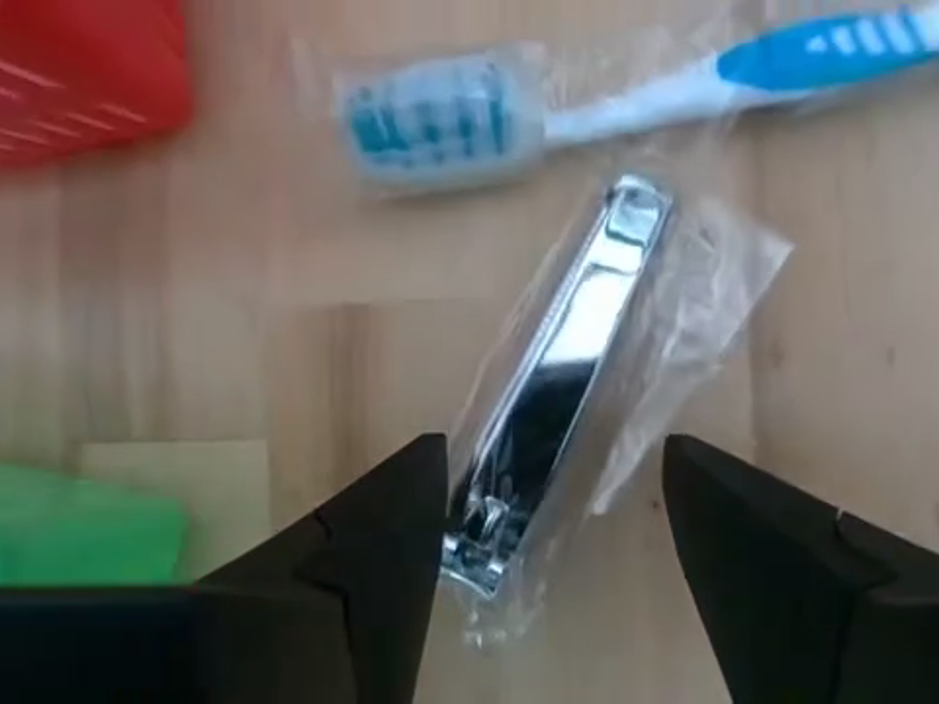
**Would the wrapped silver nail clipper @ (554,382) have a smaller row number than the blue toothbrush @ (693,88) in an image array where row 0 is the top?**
No

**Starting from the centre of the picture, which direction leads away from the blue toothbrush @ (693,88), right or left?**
Left

